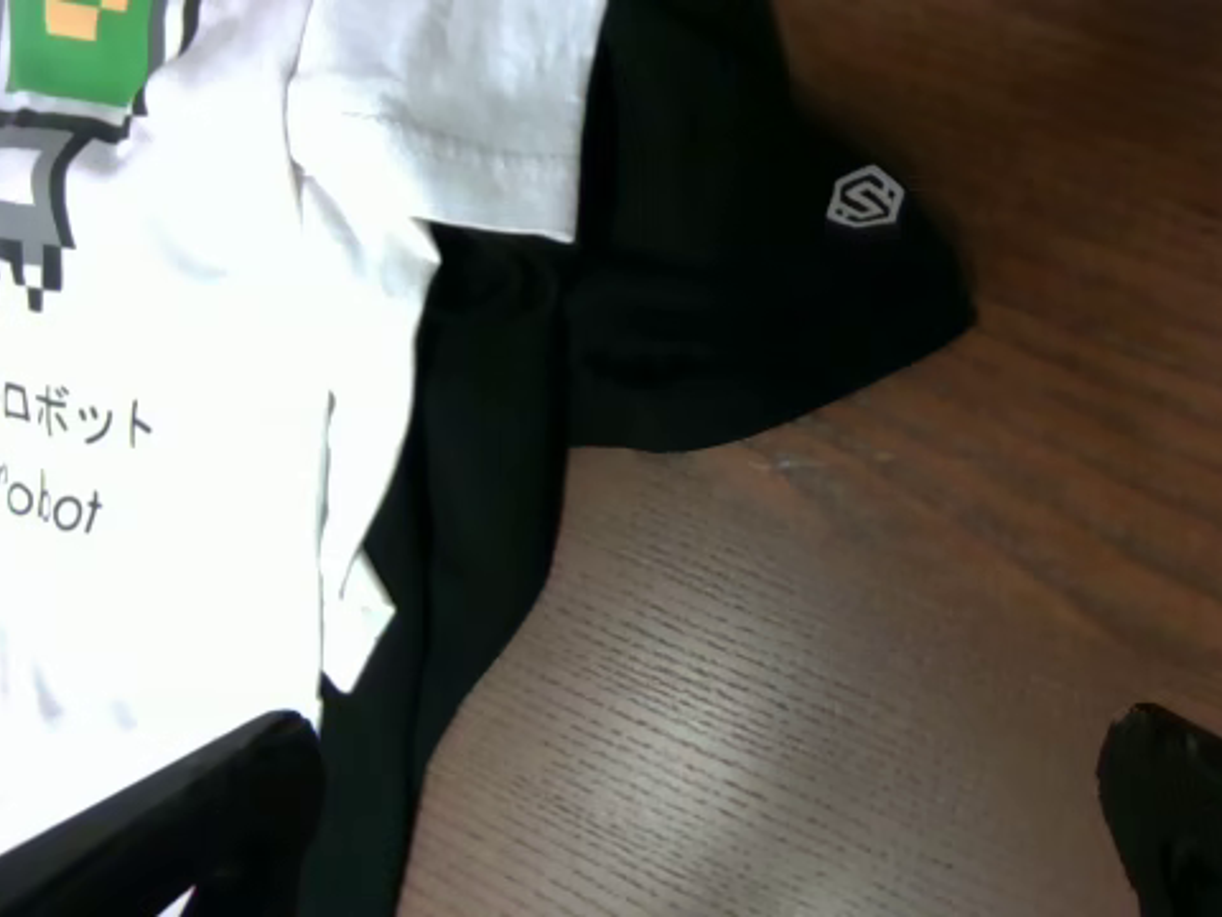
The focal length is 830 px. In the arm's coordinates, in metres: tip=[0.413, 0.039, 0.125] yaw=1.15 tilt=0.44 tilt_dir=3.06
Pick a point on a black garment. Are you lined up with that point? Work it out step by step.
Black garment: at (660, 340)
Where the gripper would land: (785, 561)
Gap right in the image: about -0.032 m
Gap up in the image: about 0.058 m
Image right, in the arm's axes = (cos(yaw), sin(yaw)) = (cos(1.15), sin(1.15)) = (0.408, 0.913)
Image up, in the arm's axes = (-sin(yaw), cos(yaw)) = (-0.913, 0.408)
Move = gap right * image right + gap up * image up = -0.032 * (0.408, 0.913) + 0.058 * (-0.913, 0.408) = (-0.066, -0.006) m
Target = tip + move = (0.413, 0.039) + (-0.066, -0.006) = (0.347, 0.033) m
Distance to move = sqrt((-0.066)^2 + (-0.006)^2) = 0.066 m
Lined up (within 0.02 m)? 0.066 >= 0.02, so no
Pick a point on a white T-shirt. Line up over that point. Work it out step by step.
White T-shirt: at (166, 258)
Where the gripper would land: (785, 561)
Gap right in the image: about -0.164 m
Gap up in the image: about 0.079 m
Image right, in the arm's axes = (cos(yaw), sin(yaw)) = (cos(1.15), sin(1.15)) = (0.408, 0.913)
Image up, in the arm's axes = (-sin(yaw), cos(yaw)) = (-0.913, 0.408)
Move = gap right * image right + gap up * image up = -0.164 * (0.408, 0.913) + 0.079 * (-0.913, 0.408) = (-0.139, -0.118) m
Target = tip + move = (0.413, 0.039) + (-0.139, -0.118) = (0.274, -0.079) m
Distance to move = sqrt((-0.139)^2 + (-0.118)^2) = 0.182 m
Lined up before the move (within 0.02 m)? 0.182 >= 0.02, so no
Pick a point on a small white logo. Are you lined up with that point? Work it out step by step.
Small white logo: at (869, 194)
Where the gripper would land: (785, 561)
Gap right in the image: about 0.020 m
Gap up in the image: about 0.094 m
Image right, in the arm's axes = (cos(yaw), sin(yaw)) = (cos(1.15), sin(1.15)) = (0.408, 0.913)
Image up, in the arm's axes = (-sin(yaw), cos(yaw)) = (-0.913, 0.408)
Move = gap right * image right + gap up * image up = 0.020 * (0.408, 0.913) + 0.094 * (-0.913, 0.408) = (-0.078, 0.057) m
Target = tip + move = (0.413, 0.039) + (-0.078, 0.057) = (0.335, 0.096) m
Distance to move = sqrt((-0.078)^2 + 0.057^2) = 0.097 m
Lined up (within 0.02 m)? 0.097 >= 0.02, so no
